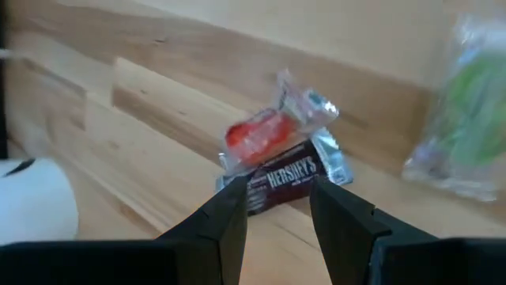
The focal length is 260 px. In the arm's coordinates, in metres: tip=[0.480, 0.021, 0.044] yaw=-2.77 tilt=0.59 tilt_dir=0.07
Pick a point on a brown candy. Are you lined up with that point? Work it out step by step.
Brown candy: at (281, 181)
Where the gripper would land: (311, 166)
Error right in the image ≈ -0.017 m
Error up in the image ≈ -0.011 m
Image right, in the arm's axes = (cos(yaw), sin(yaw)) = (cos(-2.77), sin(-2.77)) = (-0.932, -0.363)
Image up, in the arm's axes = (-sin(yaw), cos(yaw)) = (0.363, -0.932)
Move = error right * image right + error up * image up = -0.017 * (-0.932, -0.363) + (-0.011) * (0.363, -0.932) = (0.012, 0.016) m
Target = tip + move = (0.480, 0.021) + (0.012, 0.016) = (0.492, 0.037) m
Length of the move = sqrt(0.012^2 + 0.016^2) = 0.02000 m
Lined up (within 0.02 m)? 0.02000 >= 0.02, so no
